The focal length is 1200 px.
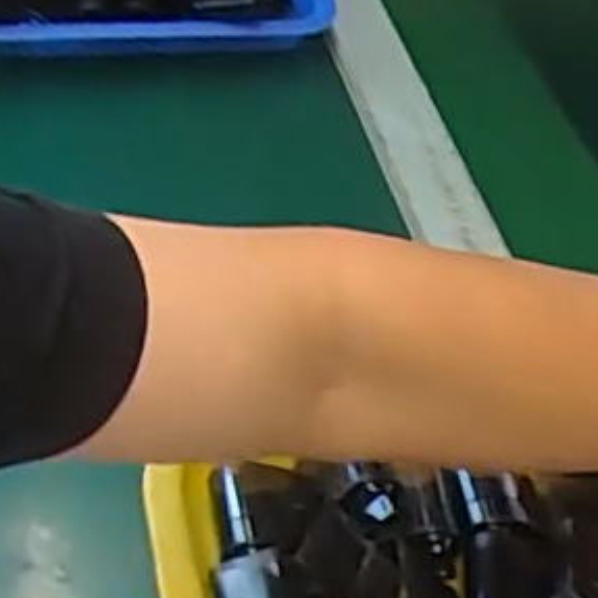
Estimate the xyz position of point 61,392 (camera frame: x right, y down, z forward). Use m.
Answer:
(-0.065, 0.025, 0.326)

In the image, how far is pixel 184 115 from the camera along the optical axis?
751mm

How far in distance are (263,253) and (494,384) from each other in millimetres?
87

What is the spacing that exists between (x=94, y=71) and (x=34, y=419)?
45.2 centimetres

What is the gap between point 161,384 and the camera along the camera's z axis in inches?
14.01

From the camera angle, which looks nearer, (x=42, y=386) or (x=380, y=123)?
(x=42, y=386)

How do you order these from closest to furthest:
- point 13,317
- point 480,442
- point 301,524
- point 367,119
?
point 13,317, point 480,442, point 301,524, point 367,119

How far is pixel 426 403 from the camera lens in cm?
38.4

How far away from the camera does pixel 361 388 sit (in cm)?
37.7

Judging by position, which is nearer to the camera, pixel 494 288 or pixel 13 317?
pixel 13 317

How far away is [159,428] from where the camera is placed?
0.36 m

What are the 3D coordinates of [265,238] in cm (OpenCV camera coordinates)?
(-1.0, -1.9, 37.1)

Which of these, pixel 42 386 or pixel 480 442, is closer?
pixel 42 386

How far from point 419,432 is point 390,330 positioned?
0.04m

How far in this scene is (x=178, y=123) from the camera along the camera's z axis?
0.75m

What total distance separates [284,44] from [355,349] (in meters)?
0.44

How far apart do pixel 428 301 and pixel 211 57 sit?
1.394 ft

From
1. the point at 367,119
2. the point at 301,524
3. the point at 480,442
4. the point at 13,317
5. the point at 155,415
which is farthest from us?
the point at 367,119

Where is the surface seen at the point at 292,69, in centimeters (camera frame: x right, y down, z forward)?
(-0.4, -14.7, 77.0)

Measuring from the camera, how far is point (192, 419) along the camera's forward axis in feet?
1.19

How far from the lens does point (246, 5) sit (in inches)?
29.95

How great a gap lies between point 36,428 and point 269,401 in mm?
73

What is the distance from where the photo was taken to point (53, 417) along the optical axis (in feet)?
1.09
